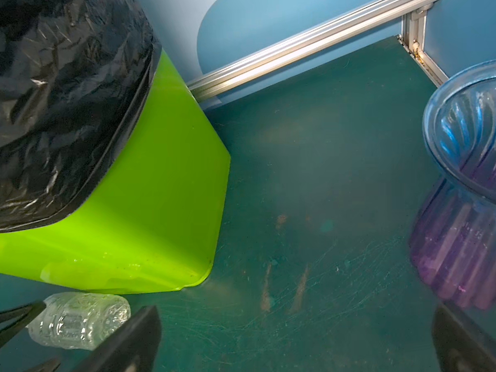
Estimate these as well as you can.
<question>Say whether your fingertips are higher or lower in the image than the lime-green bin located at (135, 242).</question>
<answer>lower</answer>
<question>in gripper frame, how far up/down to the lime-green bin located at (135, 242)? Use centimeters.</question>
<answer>down: 10.9 centimeters</answer>
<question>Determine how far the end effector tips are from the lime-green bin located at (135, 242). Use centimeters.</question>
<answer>24.2 centimeters</answer>
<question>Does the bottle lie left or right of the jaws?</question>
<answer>left</answer>
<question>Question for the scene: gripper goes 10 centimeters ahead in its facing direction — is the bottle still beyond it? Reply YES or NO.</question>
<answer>YES</answer>
